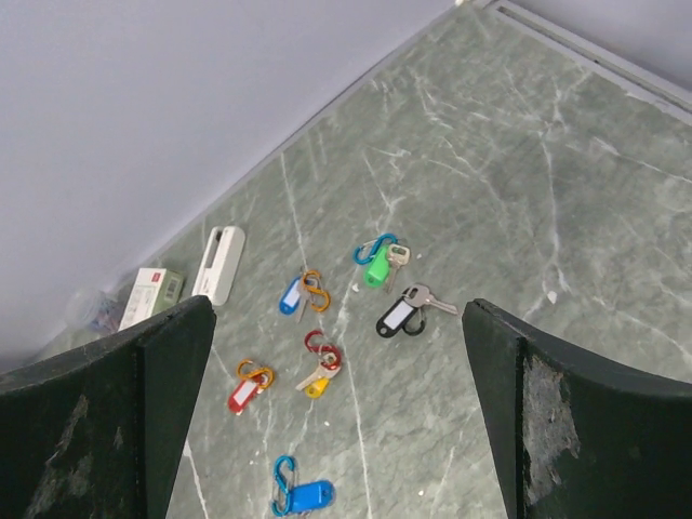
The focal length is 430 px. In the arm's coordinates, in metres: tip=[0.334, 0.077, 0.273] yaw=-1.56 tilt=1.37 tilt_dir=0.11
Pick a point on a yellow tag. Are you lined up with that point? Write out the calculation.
Yellow tag: pixel (322, 383)
Where the gripper would land if it went straight down: (492, 402)
Error right in the picture ≈ -0.163 m
Error up in the picture ≈ 0.028 m
Picture right, in the arm's axes = (cos(yaw), sin(yaw)) = (cos(-1.56), sin(-1.56)) = (0.011, -1.000)
Picture up, in the arm's axes = (-sin(yaw), cos(yaw)) = (1.000, 0.011)
Move = error right × picture right + error up × picture up = -0.163 × (0.011, -1.000) + 0.028 × (1.000, 0.011) = (0.026, 0.163) m
Goal = tip + move = (0.334, 0.077) + (0.026, 0.163) = (0.360, 0.240) m
Distance to move = √(0.026² + 0.163²) = 0.165 m
Lined up (within 0.02 m)? 0.165 ≥ 0.02, so no
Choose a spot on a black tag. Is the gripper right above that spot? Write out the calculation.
Black tag: pixel (397, 316)
Where the gripper would land if it went straight down: (492, 402)
Error right in the picture ≈ -0.076 m
Error up in the picture ≈ 0.084 m
Picture right, in the arm's axes = (cos(yaw), sin(yaw)) = (cos(-1.56), sin(-1.56)) = (0.011, -1.000)
Picture up, in the arm's axes = (-sin(yaw), cos(yaw)) = (1.000, 0.011)
Move = error right × picture right + error up × picture up = -0.076 × (0.011, -1.000) + 0.084 × (1.000, 0.011) = (0.083, 0.077) m
Goal = tip + move = (0.334, 0.077) + (0.083, 0.077) = (0.417, 0.154) m
Distance to move = √(0.083² + 0.077²) = 0.113 m
Lined up (within 0.02 m)? 0.113 ≥ 0.02, so no
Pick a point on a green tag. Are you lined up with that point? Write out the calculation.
Green tag: pixel (377, 267)
Where the gripper would land if it went straight down: (492, 402)
Error right in the picture ≈ -0.096 m
Error up in the picture ≈ 0.142 m
Picture right, in the arm's axes = (cos(yaw), sin(yaw)) = (cos(-1.56), sin(-1.56)) = (0.011, -1.000)
Picture up, in the arm's axes = (-sin(yaw), cos(yaw)) = (1.000, 0.011)
Move = error right × picture right + error up × picture up = -0.096 × (0.011, -1.000) + 0.142 × (1.000, 0.011) = (0.141, 0.098) m
Goal = tip + move = (0.334, 0.077) + (0.141, 0.098) = (0.475, 0.175) m
Distance to move = √(0.141² + 0.098²) = 0.172 m
Lined up (within 0.02 m)? 0.172 ≥ 0.02, so no
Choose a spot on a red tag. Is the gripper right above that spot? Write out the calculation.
Red tag: pixel (245, 393)
Where the gripper would land if it went straight down: (492, 402)
Error right in the picture ≈ -0.257 m
Error up in the picture ≈ 0.024 m
Picture right, in the arm's axes = (cos(yaw), sin(yaw)) = (cos(-1.56), sin(-1.56)) = (0.011, -1.000)
Picture up, in the arm's axes = (-sin(yaw), cos(yaw)) = (1.000, 0.011)
Move = error right × picture right + error up × picture up = -0.257 × (0.011, -1.000) + 0.024 × (1.000, 0.011) = (0.021, 0.257) m
Goal = tip + move = (0.334, 0.077) + (0.021, 0.257) = (0.355, 0.334) m
Distance to move = √(0.021² + 0.257²) = 0.258 m
Lined up (within 0.02 m)? 0.258 ≥ 0.02, so no
